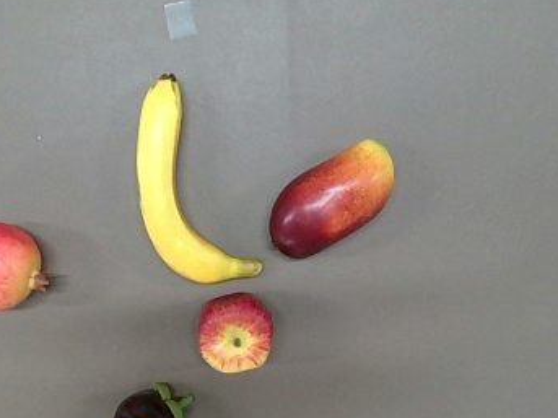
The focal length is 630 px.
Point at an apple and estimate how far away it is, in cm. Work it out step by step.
Position in the image: (236, 334)
Endpoints: (235, 293), (235, 373)
Size in pixels = 373 - 293 = 80 px
Real size ≈ 6.8 cm
Depth = focal length × real size / size in pixels = 630 × 6.8 / 80 = 53.5 cm
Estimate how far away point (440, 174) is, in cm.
55.4
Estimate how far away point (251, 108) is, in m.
0.552
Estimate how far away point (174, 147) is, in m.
0.537
